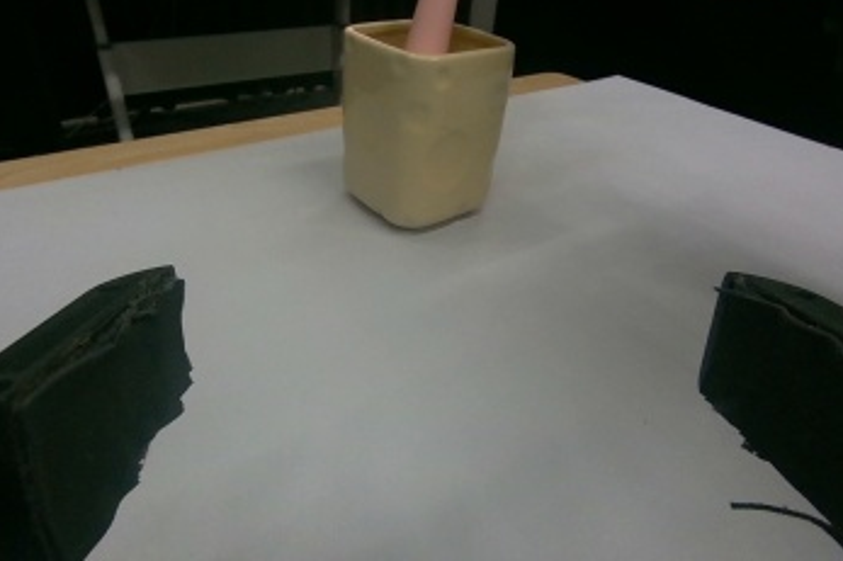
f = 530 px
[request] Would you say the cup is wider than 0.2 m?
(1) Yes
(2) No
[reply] 2
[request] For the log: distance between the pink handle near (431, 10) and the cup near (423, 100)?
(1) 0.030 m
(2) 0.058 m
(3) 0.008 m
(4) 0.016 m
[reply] 2
